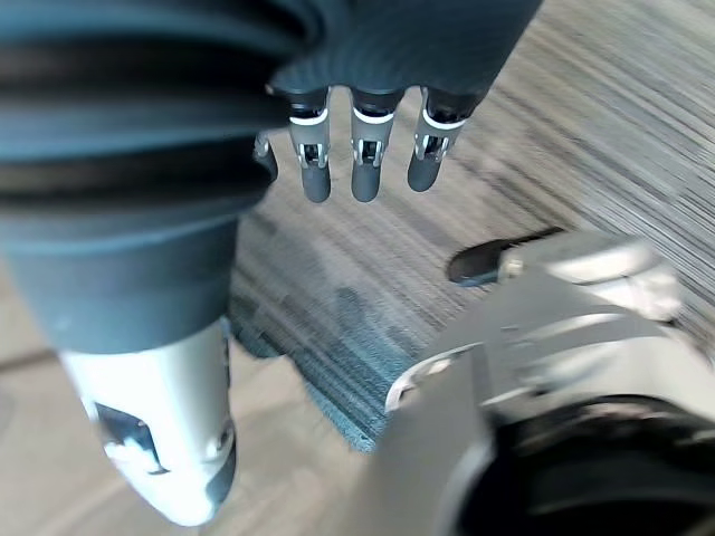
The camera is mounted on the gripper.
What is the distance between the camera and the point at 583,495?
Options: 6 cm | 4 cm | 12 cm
6 cm
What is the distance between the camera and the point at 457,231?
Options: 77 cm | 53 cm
53 cm
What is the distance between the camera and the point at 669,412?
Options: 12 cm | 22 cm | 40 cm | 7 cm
7 cm
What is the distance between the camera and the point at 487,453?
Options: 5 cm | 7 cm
7 cm
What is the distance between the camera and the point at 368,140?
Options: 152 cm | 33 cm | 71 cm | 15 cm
15 cm
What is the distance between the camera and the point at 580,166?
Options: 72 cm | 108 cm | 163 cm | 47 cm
47 cm
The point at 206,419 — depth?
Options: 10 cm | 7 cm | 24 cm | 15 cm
7 cm
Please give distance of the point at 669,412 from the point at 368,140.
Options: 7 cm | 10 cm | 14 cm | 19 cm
14 cm
